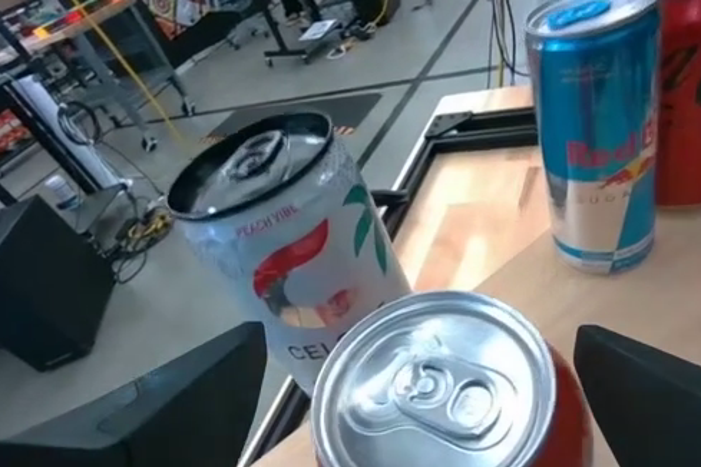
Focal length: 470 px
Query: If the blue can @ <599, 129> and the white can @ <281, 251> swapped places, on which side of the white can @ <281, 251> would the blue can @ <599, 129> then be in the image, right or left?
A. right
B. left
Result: B
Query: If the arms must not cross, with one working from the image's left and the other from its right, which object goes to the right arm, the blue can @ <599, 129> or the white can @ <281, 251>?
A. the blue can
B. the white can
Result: A
